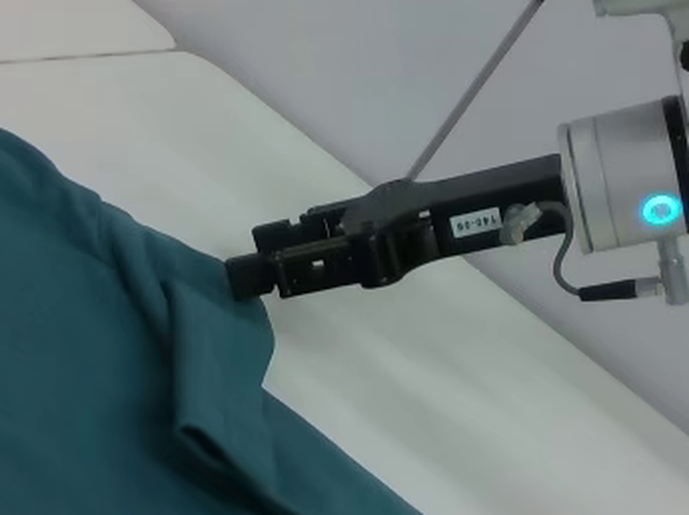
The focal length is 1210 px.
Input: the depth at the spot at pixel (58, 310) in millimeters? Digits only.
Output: 472
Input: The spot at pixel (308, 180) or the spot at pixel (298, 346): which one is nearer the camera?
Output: spot at pixel (298, 346)
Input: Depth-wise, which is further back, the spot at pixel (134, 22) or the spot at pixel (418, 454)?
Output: spot at pixel (134, 22)
